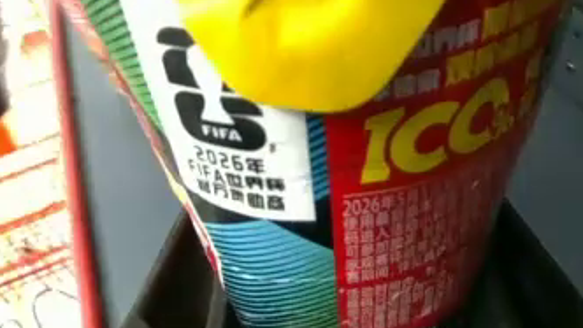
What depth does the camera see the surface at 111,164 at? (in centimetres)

38.9 centimetres

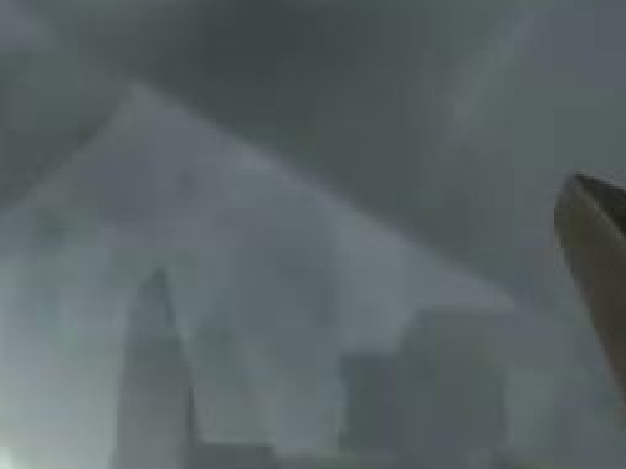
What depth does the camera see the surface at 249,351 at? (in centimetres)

23.5 centimetres

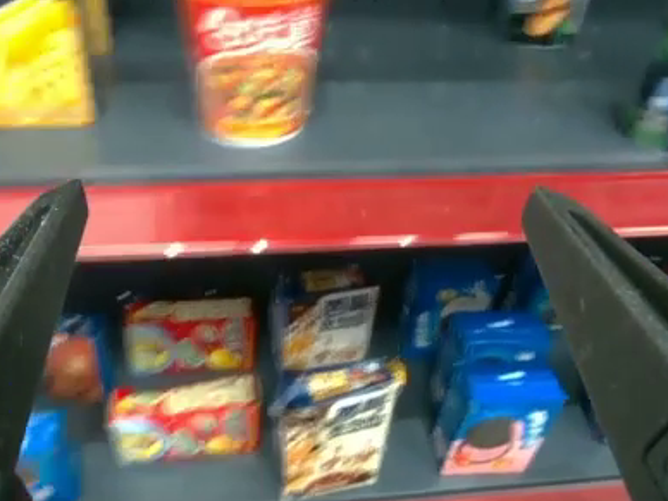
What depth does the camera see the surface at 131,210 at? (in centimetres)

30.6 centimetres

